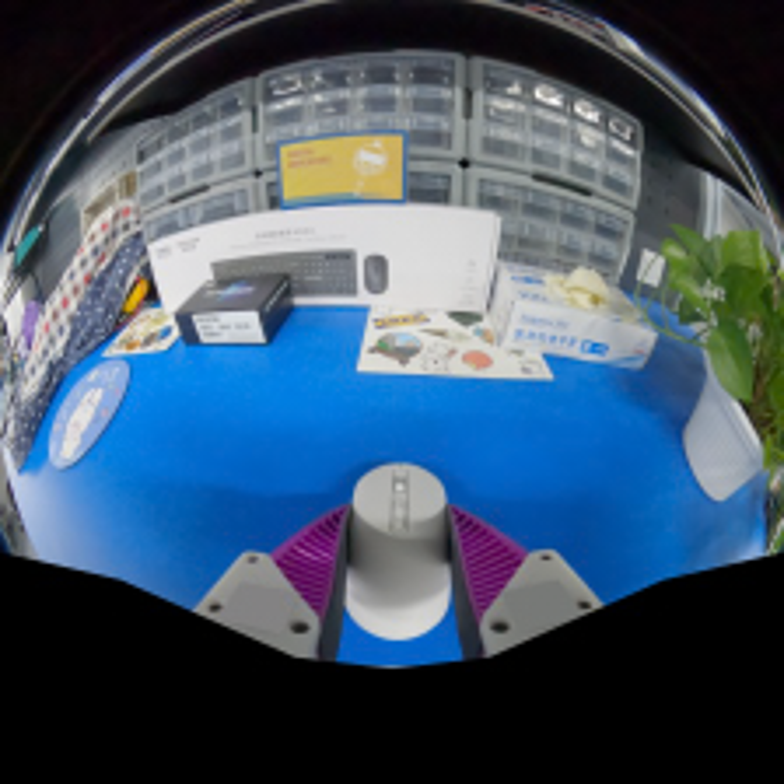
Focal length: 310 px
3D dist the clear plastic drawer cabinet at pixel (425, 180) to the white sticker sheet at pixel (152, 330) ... 48.0 cm
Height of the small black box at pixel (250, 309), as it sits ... 5.3 cm
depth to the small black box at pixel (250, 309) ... 30.7 cm
